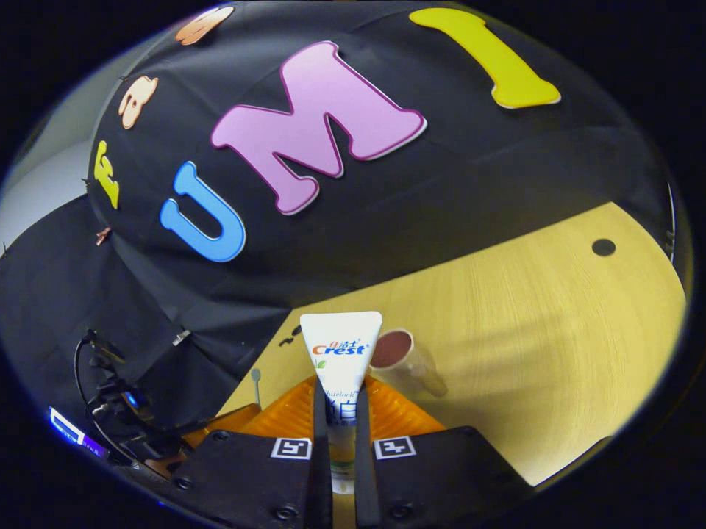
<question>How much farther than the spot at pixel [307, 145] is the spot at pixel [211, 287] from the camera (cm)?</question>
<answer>~40.5 centimeters</answer>
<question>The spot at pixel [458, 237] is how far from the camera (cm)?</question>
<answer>~50.4 centimeters</answer>
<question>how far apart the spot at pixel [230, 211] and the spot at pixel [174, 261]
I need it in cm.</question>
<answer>~44.9 centimeters</answer>
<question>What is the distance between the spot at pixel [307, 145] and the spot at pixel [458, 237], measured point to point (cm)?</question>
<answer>~39.5 centimeters</answer>
